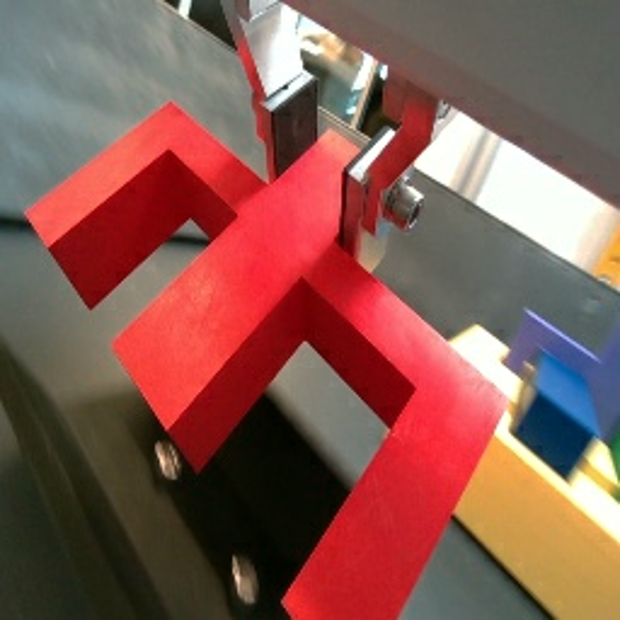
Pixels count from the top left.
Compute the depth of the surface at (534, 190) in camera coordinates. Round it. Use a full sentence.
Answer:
In camera coordinates, the surface at (534, 190) has a depth of 22 in.
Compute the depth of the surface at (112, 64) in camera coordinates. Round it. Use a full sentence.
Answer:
In camera coordinates, the surface at (112, 64) has a depth of 13 in.
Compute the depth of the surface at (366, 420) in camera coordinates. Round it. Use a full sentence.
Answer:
In camera coordinates, the surface at (366, 420) has a depth of 11 in.
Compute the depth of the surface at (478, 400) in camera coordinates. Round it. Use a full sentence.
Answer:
In camera coordinates, the surface at (478, 400) has a depth of 4 in.
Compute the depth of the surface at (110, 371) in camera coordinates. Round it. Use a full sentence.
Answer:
In camera coordinates, the surface at (110, 371) has a depth of 8 in.
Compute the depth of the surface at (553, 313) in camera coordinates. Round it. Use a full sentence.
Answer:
In camera coordinates, the surface at (553, 313) has a depth of 19 in.
